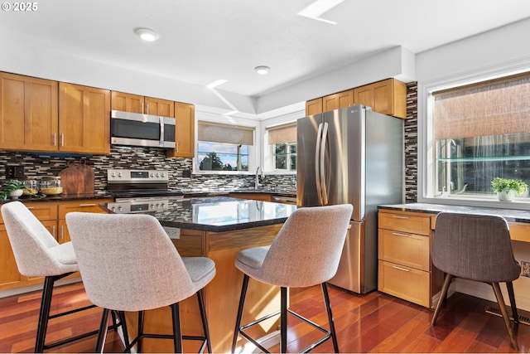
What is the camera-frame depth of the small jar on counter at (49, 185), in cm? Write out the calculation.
Opposite edges: (39, 187), (62, 187)
Actual size across the view ≈ 25.5 cm
Size in the image = 62 − 39 = 23 px
Focal length ≈ 280 px
Distance = focal length × actual size / size in the image = 280 × 25.5 / 23 = 310.4 cm
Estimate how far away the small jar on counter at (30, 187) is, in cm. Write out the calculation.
Opposite edges: (30, 176), (30, 196)
Actual size across the view ≈ 21.4 cm
Size in the image = 196 − 176 = 20 px
Distance = focal length × actual size / size in the image = 280 × 21.4 / 20 = 299.6 cm
